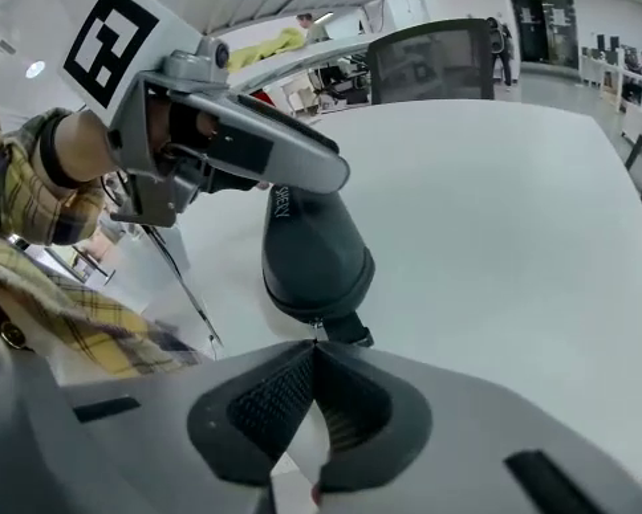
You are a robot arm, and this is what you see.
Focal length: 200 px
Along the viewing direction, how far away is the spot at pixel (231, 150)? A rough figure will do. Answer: 4 inches
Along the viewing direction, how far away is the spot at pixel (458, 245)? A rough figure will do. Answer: 6 inches
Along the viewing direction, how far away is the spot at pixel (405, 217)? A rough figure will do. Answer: 7 inches
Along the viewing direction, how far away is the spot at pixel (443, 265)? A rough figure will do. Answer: 6 inches
